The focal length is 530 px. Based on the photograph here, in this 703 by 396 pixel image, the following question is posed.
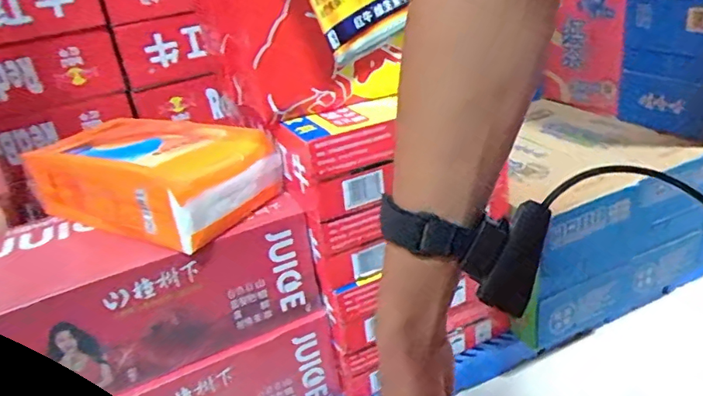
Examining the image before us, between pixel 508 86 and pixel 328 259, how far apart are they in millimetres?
356

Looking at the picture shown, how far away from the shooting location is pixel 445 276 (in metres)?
0.343

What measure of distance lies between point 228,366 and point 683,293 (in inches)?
30.81

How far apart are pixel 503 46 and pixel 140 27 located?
2.195 feet

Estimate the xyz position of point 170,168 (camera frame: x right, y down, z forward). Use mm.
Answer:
(-188, -31, 554)

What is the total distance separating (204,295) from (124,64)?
42.1 cm

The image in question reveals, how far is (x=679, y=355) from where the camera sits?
910mm

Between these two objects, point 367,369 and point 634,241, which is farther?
point 634,241

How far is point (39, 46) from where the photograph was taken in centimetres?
75.8

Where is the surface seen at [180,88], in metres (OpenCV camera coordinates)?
(-0.279, -0.178, 0.868)

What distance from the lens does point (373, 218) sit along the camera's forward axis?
61.8 cm

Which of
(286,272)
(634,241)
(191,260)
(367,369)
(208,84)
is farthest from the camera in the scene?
(208,84)

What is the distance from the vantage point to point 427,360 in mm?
343

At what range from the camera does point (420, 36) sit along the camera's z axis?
0.307 meters

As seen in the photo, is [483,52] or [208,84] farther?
[208,84]

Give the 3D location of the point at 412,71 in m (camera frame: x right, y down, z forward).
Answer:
(0.036, -0.074, 0.314)

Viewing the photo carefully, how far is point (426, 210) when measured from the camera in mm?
329

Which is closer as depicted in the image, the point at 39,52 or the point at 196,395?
the point at 196,395

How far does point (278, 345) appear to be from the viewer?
2.160ft

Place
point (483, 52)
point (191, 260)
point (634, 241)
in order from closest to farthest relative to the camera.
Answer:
point (483, 52), point (191, 260), point (634, 241)

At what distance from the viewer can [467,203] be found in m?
0.327

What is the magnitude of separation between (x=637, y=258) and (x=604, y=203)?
16.1cm

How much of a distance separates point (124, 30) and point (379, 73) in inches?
16.39
